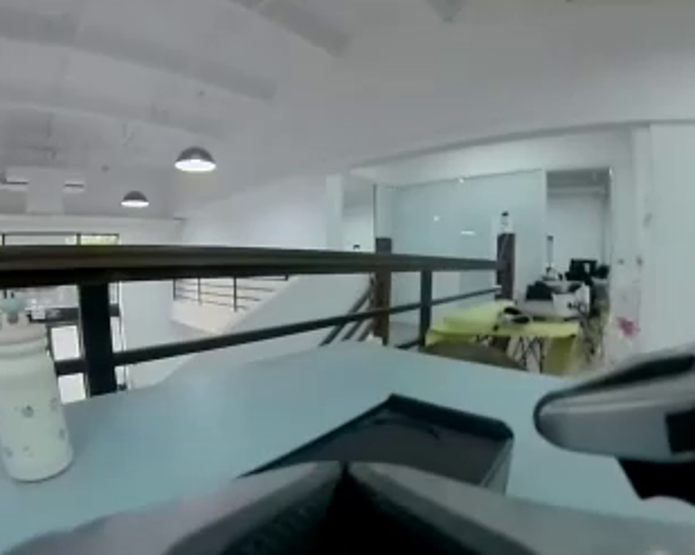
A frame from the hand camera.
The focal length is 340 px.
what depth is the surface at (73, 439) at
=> Somewhere near 1.2ft.
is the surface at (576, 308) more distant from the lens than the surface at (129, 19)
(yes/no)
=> No
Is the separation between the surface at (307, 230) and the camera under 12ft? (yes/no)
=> No
